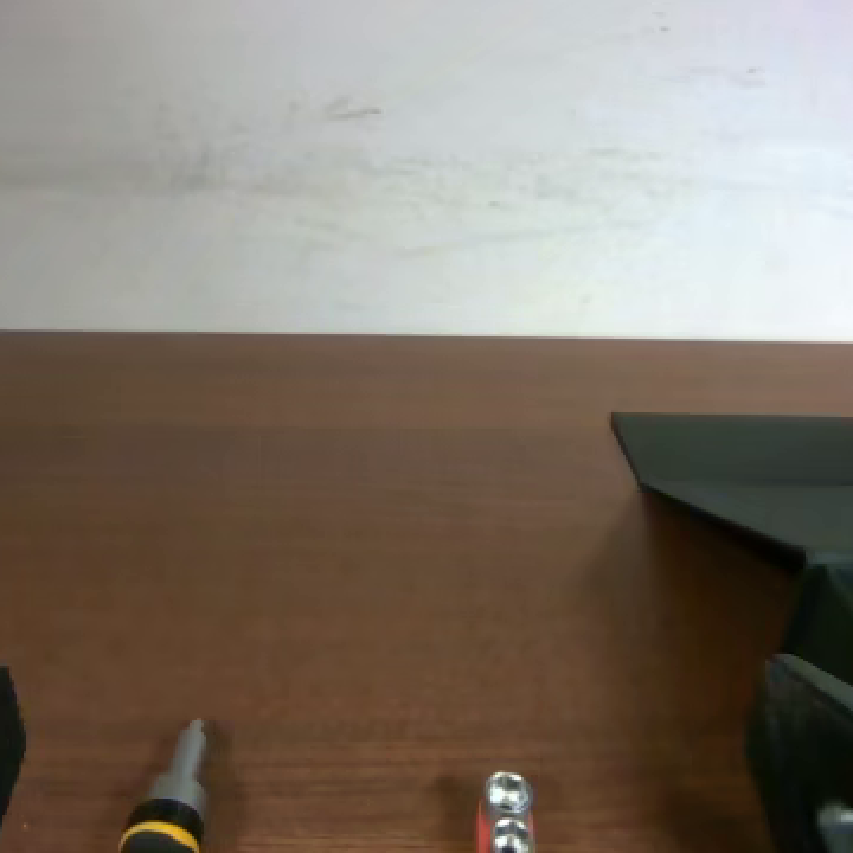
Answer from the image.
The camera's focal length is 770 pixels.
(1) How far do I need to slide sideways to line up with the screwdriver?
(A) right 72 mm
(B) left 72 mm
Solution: (B)
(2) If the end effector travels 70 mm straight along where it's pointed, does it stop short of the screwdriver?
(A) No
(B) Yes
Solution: (B)
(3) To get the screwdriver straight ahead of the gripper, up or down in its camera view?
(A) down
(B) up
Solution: (A)
